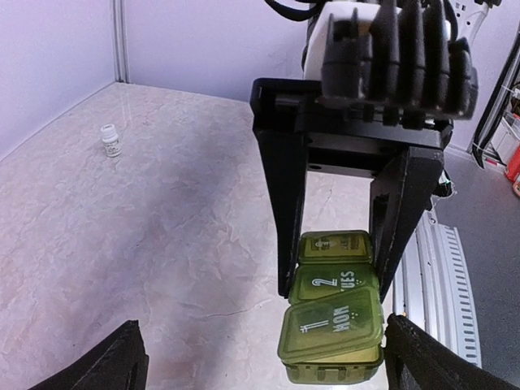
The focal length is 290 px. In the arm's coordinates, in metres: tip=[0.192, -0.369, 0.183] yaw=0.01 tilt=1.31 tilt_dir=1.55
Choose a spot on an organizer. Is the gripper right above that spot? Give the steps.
Organizer: at (332, 325)
Where the gripper would land: below the picture
Error right in the picture ≈ 0.027 m
Error up in the picture ≈ 0.006 m
Picture right, in the arm's axes = (cos(yaw), sin(yaw)) = (cos(0.01), sin(0.01)) = (1.000, 0.010)
Picture up, in the arm's axes = (-sin(yaw), cos(yaw)) = (-0.010, 1.000)
Move = error right · picture right + error up · picture up = 0.027 · (1.000, 0.010) + 0.006 · (-0.010, 1.000) = (0.027, 0.006) m
Target = tip + move = (0.192, -0.369) + (0.027, 0.006) = (0.219, -0.363) m
Distance to move = √(0.027² + 0.006²) = 0.028 m
Lined up (within 0.02 m)? 0.028 ≥ 0.02, so no
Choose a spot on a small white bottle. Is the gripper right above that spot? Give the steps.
Small white bottle: at (110, 140)
Where the gripper would land: below the picture
Error right in the picture ≈ -0.233 m
Error up in the picture ≈ 0.341 m
Picture right, in the arm's axes = (cos(yaw), sin(yaw)) = (cos(0.01), sin(0.01)) = (1.000, 0.010)
Picture up, in the arm's axes = (-sin(yaw), cos(yaw)) = (-0.010, 1.000)
Move = error right · picture right + error up · picture up = -0.233 · (1.000, 0.010) + 0.341 · (-0.010, 1.000) = (-0.236, 0.339) m
Target = tip + move = (0.192, -0.369) + (-0.236, 0.339) = (-0.044, -0.030) m
Distance to move = √((-0.236)² + 0.339²) = 0.413 m
Lined up (within 0.02 m)? 0.413 ≥ 0.02, so no
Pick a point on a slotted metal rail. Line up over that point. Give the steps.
Slotted metal rail: at (443, 267)
Where the gripper would land: below the picture
Error right in the picture ≈ 0.272 m
Error up in the picture ≈ 0.147 m
Picture right, in the arm's axes = (cos(yaw), sin(yaw)) = (cos(0.01), sin(0.01)) = (1.000, 0.010)
Picture up, in the arm's axes = (-sin(yaw), cos(yaw)) = (-0.010, 1.000)
Move = error right · picture right + error up · picture up = 0.272 · (1.000, 0.010) + 0.147 · (-0.010, 1.000) = (0.271, 0.150) m
Target = tip + move = (0.192, -0.369) + (0.271, 0.150) = (0.463, -0.219) m
Distance to move = √(0.271² + 0.150²) = 0.310 m
Lined up to begin with (within 0.02 m)? 0.310 ≥ 0.02, so no
